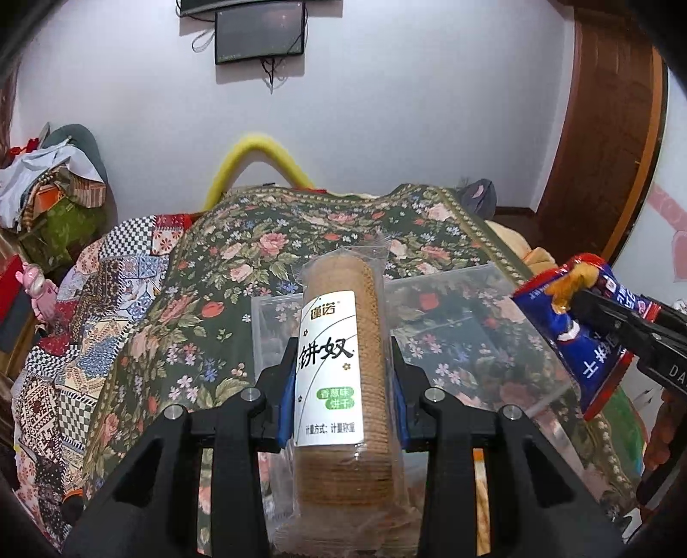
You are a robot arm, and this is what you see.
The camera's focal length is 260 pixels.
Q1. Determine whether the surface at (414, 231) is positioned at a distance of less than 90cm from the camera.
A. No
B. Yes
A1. B.

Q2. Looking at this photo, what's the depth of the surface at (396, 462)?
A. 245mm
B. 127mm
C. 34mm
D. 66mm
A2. D.

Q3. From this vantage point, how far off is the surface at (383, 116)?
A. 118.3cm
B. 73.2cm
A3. A.

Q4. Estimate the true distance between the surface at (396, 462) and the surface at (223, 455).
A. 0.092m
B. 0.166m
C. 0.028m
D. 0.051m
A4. D.

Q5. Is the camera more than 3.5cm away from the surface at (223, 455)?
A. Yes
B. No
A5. A.

